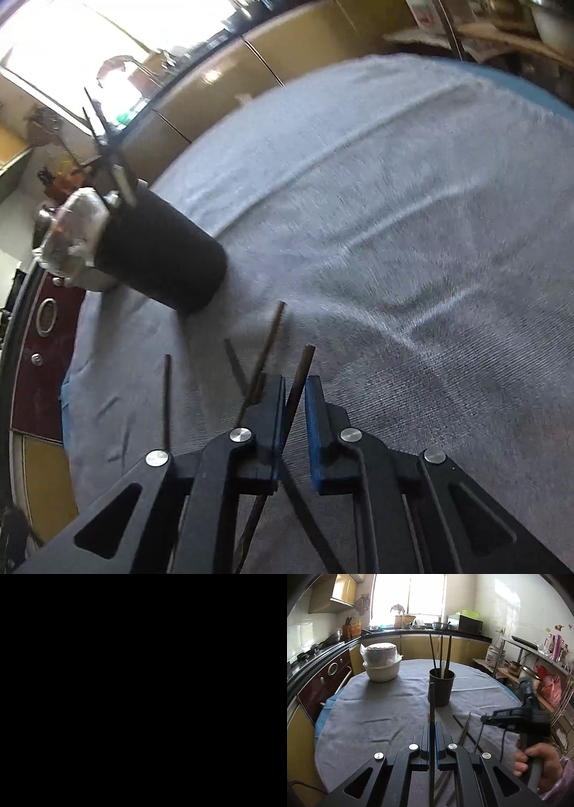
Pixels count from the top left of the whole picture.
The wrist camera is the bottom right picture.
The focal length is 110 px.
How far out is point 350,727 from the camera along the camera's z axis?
250 millimetres

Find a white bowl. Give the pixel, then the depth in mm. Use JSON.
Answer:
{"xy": [382, 671], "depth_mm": 404}

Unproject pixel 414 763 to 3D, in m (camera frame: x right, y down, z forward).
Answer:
(-0.011, 0.047, 0.068)

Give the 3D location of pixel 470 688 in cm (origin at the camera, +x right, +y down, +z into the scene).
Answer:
(17.6, -3.7, 46.2)

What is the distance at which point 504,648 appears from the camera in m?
1.12

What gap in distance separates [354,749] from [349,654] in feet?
2.38

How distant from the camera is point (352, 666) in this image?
0.67 metres

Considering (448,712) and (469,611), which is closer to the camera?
(448,712)

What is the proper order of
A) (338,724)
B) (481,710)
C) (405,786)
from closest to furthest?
(405,786)
(338,724)
(481,710)

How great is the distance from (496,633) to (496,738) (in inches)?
61.86

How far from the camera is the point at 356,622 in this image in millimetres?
1018

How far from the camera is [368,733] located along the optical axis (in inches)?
9.79

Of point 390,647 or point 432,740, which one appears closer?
point 432,740

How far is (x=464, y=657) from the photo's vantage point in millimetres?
1348

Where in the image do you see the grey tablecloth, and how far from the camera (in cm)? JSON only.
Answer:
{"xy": [362, 710], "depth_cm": 30.9}

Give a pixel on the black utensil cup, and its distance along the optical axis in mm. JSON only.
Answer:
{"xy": [442, 688], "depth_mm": 316}

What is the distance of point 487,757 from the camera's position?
63mm

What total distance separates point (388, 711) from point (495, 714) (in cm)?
28.8

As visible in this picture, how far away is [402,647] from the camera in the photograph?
41.96 inches

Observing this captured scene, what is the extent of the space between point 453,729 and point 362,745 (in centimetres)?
24.4
